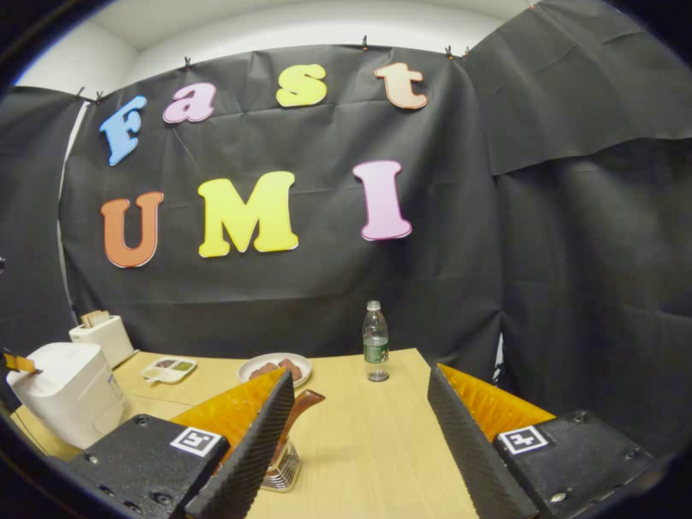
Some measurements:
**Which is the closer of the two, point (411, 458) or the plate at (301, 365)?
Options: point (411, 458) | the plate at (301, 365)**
point (411, 458)

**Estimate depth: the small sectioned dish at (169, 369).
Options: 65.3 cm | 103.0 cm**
65.3 cm

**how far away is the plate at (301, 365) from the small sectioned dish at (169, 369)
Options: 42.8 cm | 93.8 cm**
42.8 cm

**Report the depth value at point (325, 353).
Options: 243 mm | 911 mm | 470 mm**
911 mm

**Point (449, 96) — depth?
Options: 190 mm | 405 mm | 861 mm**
861 mm

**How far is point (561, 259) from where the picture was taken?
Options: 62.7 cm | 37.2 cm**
62.7 cm

